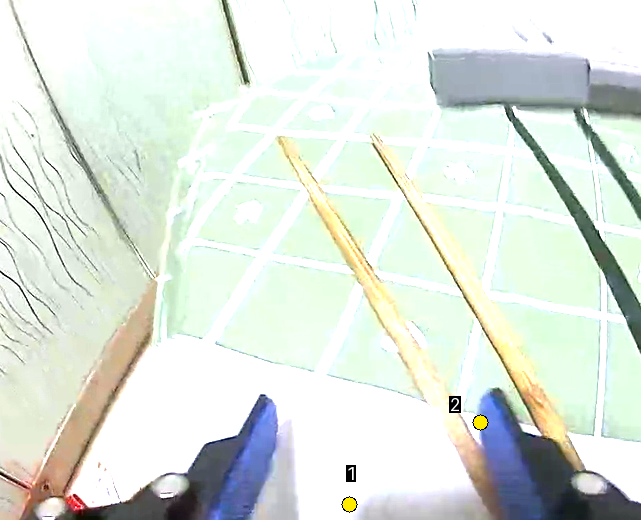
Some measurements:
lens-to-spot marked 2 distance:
108mm
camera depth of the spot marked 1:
109mm
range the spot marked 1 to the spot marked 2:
46mm
